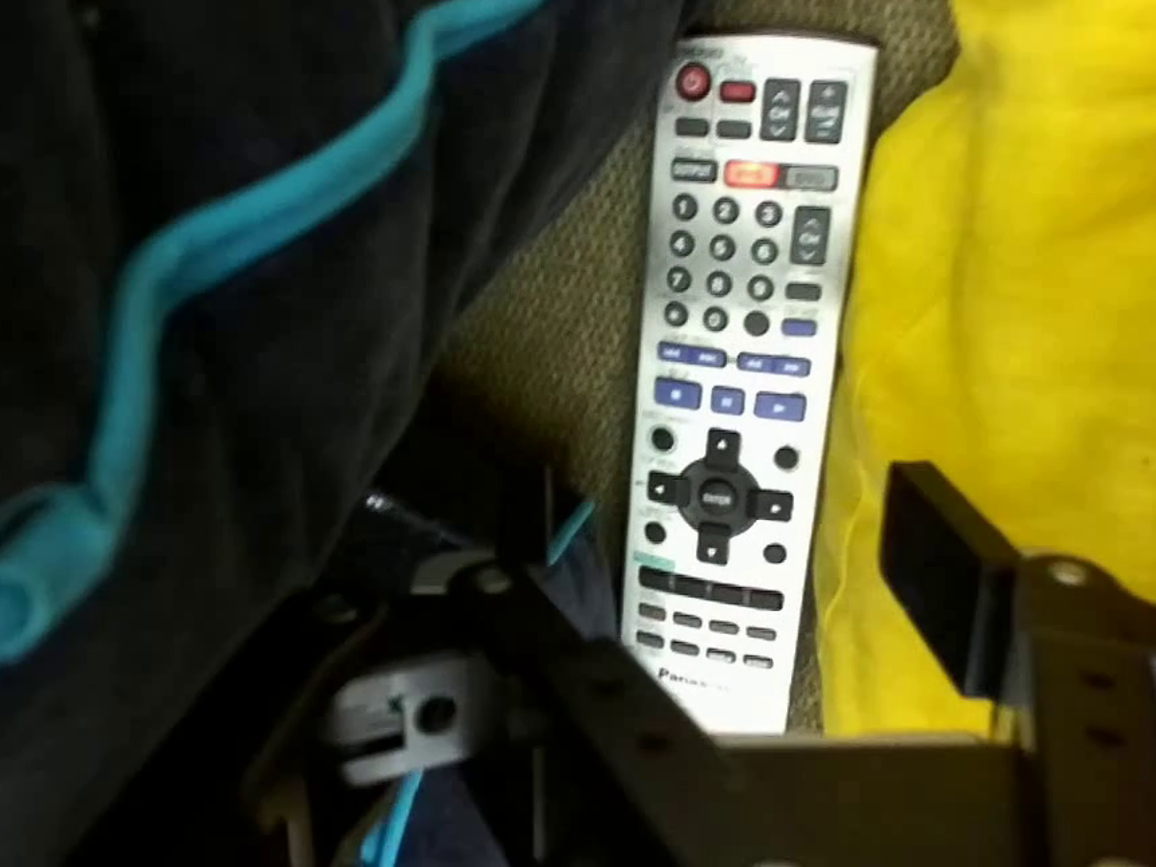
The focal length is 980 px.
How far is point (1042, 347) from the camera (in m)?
0.203
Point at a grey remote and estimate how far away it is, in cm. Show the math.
Location: (732, 370)
Edge pixels: (638, 367), (833, 392)
Apparent size = √((833 − 638)² + (392 − 367)²) = 197 px
Physical size ≈ 5.0 cm
Distance = focal length × physical size / apparent size = 980 × 5.0 / 197 = 24.9 cm
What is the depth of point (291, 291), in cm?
10.4
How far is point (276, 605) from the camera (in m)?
0.115
